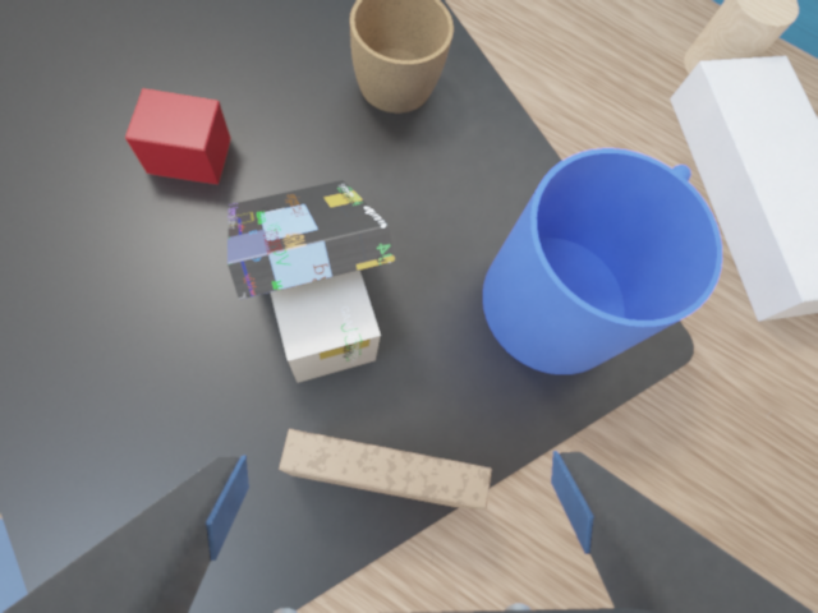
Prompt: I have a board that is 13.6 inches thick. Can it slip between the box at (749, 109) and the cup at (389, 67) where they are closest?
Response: Nope

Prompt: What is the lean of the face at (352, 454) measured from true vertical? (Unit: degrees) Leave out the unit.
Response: 90

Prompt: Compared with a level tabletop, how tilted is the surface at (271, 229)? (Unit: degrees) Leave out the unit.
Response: 46

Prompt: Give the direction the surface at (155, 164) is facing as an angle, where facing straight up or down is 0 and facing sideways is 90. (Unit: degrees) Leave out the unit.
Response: 90

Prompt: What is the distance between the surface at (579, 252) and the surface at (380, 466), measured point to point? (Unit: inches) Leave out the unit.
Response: 7.3

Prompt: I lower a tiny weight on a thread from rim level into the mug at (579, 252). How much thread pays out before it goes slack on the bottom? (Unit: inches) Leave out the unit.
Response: 3.4

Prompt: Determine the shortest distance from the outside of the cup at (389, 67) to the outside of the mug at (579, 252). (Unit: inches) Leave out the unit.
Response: 4.2

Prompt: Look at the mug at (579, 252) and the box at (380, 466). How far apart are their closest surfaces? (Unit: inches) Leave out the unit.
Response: 2.8

